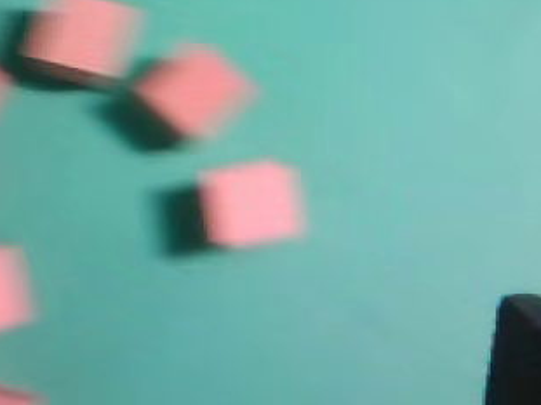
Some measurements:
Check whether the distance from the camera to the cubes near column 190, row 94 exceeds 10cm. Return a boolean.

True

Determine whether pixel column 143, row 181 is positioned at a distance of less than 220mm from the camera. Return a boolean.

False

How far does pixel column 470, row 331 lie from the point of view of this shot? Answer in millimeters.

382mm.

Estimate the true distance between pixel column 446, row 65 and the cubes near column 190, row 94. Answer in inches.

4.9in.

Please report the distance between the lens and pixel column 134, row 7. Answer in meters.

0.363m.

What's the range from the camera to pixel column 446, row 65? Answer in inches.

15.4in.

